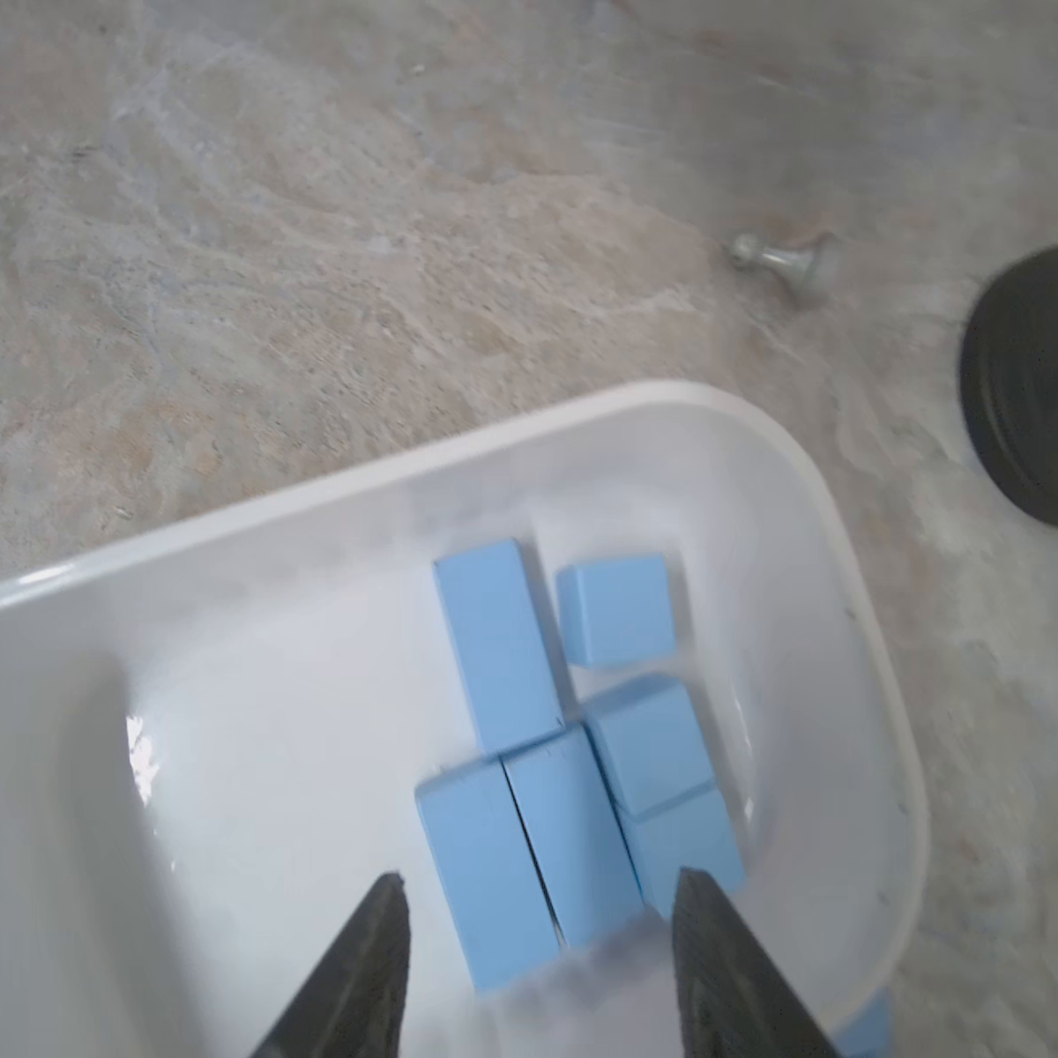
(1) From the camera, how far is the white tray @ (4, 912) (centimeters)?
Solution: about 15.9cm
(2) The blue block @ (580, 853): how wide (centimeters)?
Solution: about 2.7cm
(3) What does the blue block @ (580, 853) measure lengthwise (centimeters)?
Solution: about 5.9cm
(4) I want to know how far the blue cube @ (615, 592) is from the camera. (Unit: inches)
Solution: about 7.2in
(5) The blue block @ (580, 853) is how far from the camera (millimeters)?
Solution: about 183mm
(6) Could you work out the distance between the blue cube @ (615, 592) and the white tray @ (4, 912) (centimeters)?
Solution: about 18.6cm
